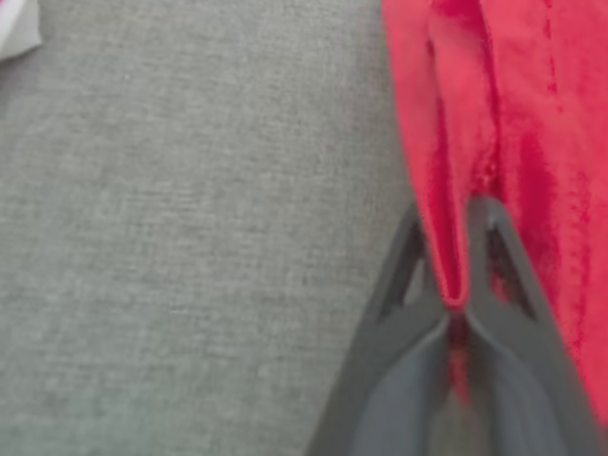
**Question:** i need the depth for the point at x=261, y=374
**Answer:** The point at x=261, y=374 is at a depth of 0.135 meters.

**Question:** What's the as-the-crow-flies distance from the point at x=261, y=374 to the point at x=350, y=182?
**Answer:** The real-world distance between the point at x=261, y=374 and the point at x=350, y=182 is approximately 0.050 meters.

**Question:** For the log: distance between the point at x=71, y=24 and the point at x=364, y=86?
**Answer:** The direct distance between the point at x=71, y=24 and the point at x=364, y=86 works out to 0.079 meters.

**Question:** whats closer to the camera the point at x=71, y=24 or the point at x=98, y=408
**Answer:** Looking at the point at x=71, y=24 and the point at x=98, y=408, what sits nearer the lens is the point at x=98, y=408.

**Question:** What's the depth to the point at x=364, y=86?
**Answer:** The z-distance from the camera to the point at x=364, y=86 is 0.183 meters.

